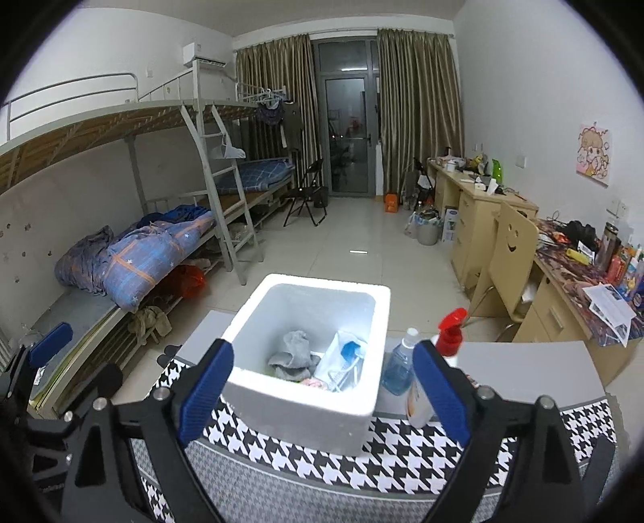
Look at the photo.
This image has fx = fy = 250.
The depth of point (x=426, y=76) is 231 centimeters.
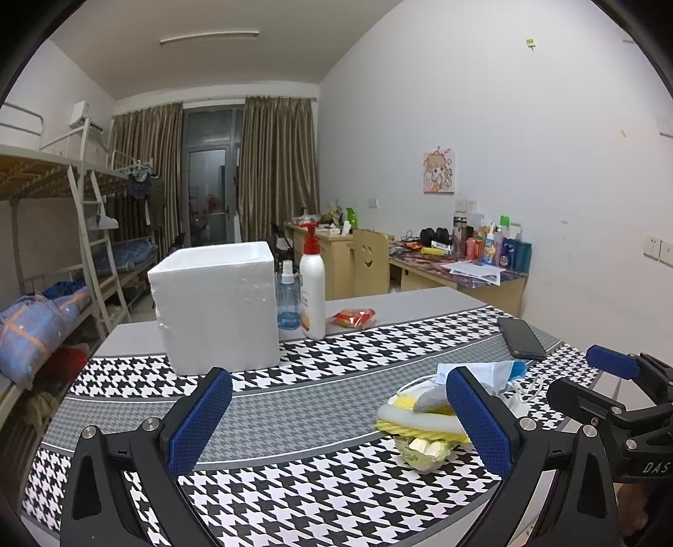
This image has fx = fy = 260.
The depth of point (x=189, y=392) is 29 centimeters.
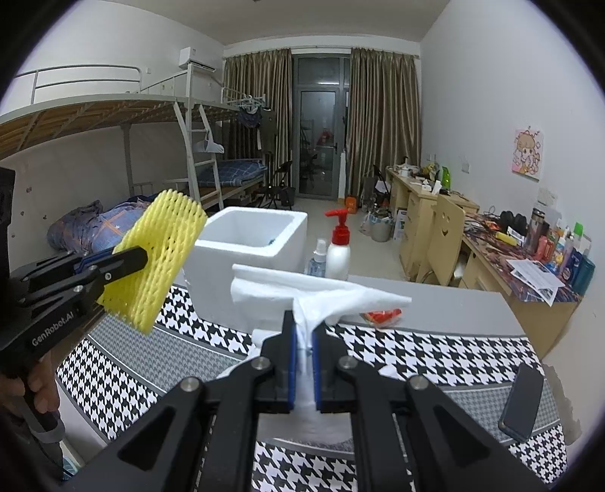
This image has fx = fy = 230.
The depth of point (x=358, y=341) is 36 centimeters.
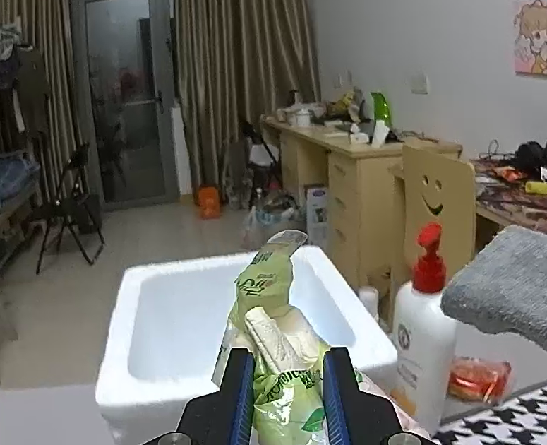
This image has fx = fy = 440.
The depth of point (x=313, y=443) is 10 centimeters.
